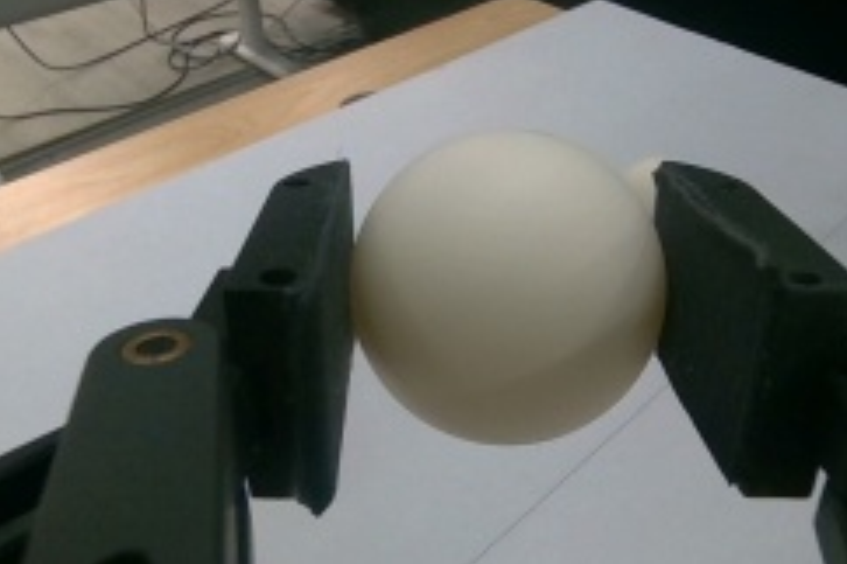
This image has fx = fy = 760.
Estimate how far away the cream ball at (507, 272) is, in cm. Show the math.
True size ≈ 4.4 cm
Endpoints: (507, 134), (507, 443)
Size in pixels = 443 - 134 = 309 px
Distance = focal length · true size / size in pixels = 760 · 4.4 / 309 = 10.8 cm
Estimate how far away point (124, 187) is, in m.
0.484
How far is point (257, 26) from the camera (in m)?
2.011
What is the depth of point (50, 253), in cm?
40.1
